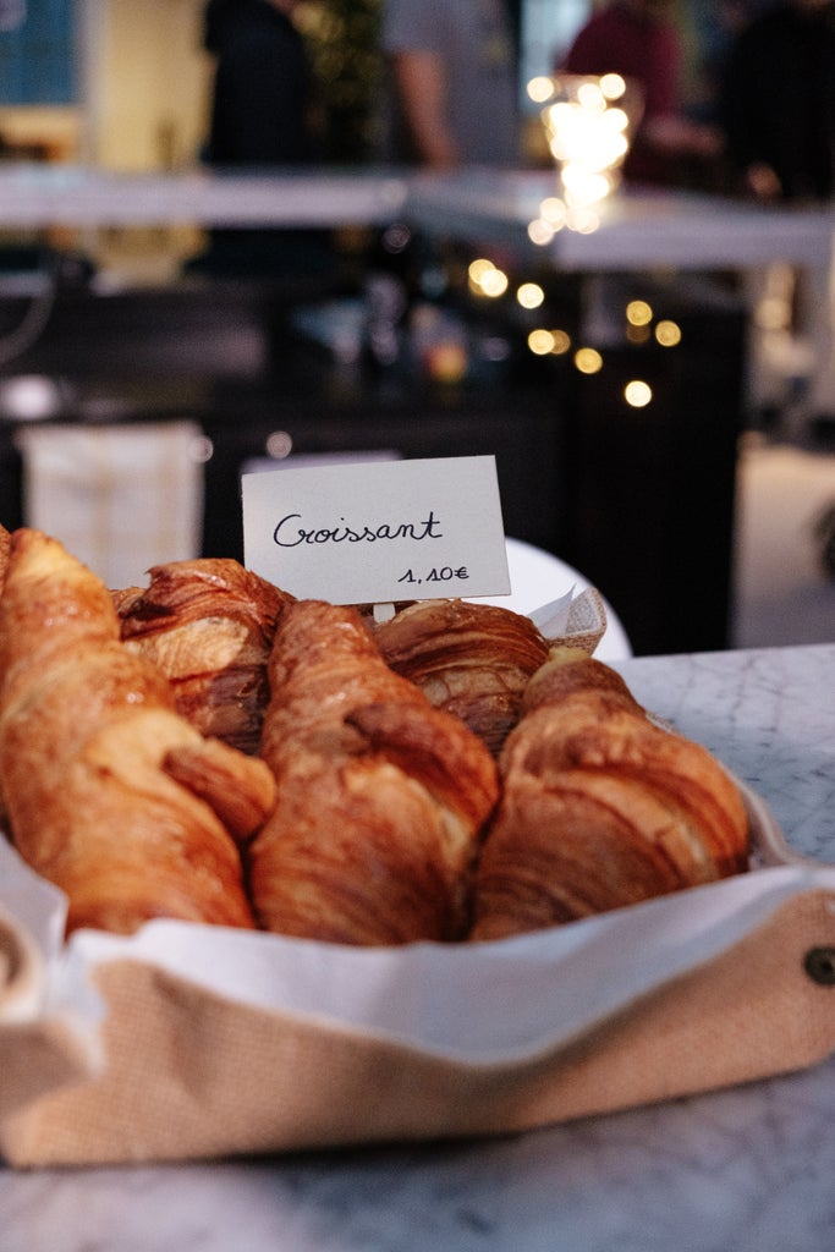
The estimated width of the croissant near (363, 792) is 0.064 metres.
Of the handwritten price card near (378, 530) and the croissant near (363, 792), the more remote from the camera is the handwritten price card.
